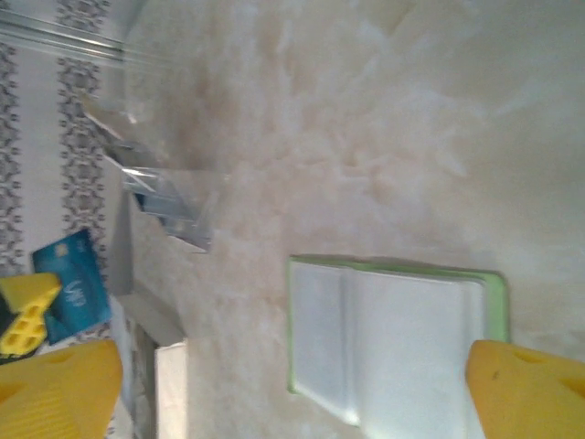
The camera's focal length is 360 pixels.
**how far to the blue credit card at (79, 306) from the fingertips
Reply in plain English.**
The separation between the fingertips and the blue credit card at (79, 306) measures 10.2 inches.

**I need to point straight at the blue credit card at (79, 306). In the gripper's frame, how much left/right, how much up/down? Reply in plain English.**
The in-plane displacement from the gripper axis to the blue credit card at (79, 306) amounts to 6.7 inches to the left and 4.4 inches down.

